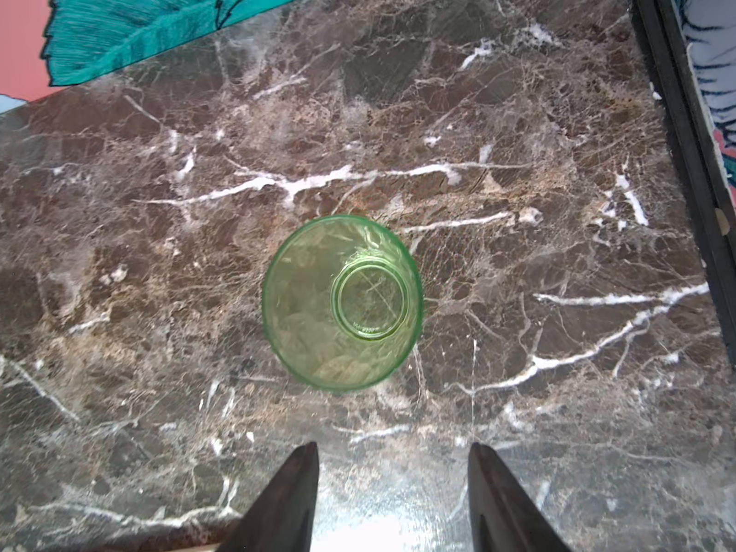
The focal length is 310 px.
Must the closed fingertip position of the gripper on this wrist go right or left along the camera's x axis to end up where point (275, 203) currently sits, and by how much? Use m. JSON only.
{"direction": "left", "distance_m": 0.083}

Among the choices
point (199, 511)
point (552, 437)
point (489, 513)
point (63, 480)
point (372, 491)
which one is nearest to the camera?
point (489, 513)

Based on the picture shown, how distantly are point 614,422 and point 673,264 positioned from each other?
0.113m

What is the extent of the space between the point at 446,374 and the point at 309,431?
0.118m

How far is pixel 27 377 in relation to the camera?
11.90 inches

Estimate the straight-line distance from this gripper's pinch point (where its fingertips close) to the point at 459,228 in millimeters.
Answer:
178

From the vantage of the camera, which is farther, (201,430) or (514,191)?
(201,430)

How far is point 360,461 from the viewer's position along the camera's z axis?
0.241m

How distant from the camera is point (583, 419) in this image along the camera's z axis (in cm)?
21.1

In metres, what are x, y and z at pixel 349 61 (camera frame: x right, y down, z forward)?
(-0.014, -0.163, 0.259)

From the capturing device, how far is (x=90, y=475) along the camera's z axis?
285mm

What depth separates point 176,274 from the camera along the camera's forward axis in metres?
0.279

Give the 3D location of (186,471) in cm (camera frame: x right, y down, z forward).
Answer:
(-15.1, 15.3, 26.8)

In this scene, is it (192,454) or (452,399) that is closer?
(452,399)

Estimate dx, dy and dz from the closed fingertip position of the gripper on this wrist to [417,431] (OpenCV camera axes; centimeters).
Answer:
(3.1, 5.8, 14.0)

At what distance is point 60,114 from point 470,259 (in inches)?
15.36

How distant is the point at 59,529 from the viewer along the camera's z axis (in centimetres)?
28.8

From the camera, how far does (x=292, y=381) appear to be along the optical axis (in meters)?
0.255

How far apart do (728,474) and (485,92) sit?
307 millimetres

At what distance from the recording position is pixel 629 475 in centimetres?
20.3

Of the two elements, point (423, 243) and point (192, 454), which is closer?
point (423, 243)

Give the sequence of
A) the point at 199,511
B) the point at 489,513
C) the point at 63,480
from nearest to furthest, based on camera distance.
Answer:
the point at 489,513, the point at 199,511, the point at 63,480

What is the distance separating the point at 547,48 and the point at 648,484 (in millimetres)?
305

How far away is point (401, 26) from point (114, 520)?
45.6 centimetres

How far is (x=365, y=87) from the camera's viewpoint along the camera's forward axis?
255mm

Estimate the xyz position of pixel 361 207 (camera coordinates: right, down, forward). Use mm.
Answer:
(-4, -51, 251)

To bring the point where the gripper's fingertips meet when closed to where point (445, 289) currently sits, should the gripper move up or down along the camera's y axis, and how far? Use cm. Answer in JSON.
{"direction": "up", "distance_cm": 4.3}
